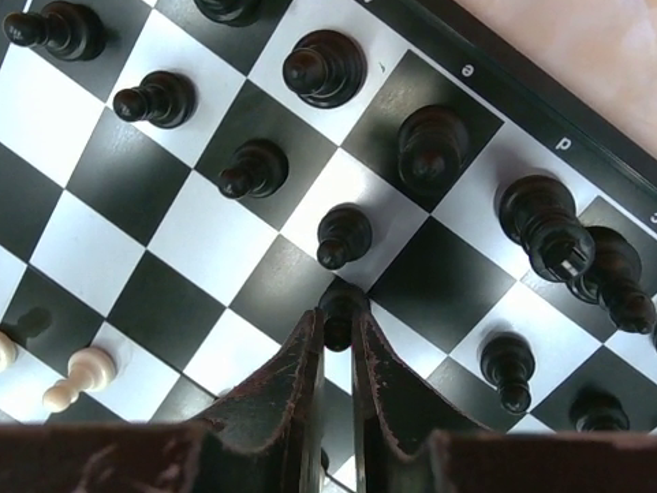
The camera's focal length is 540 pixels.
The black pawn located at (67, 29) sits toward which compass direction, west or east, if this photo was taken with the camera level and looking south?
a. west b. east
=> b
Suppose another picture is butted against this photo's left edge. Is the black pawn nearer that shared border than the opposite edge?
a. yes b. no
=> a
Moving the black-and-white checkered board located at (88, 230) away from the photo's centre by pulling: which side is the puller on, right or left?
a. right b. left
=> b
